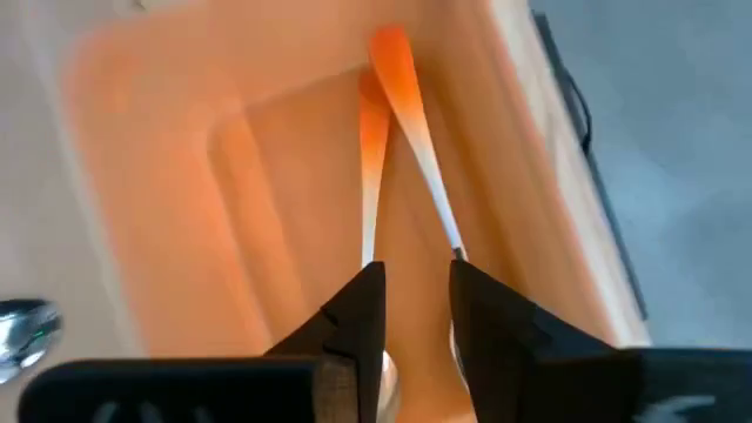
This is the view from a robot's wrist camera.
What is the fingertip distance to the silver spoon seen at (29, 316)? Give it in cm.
approximately 18.9 cm
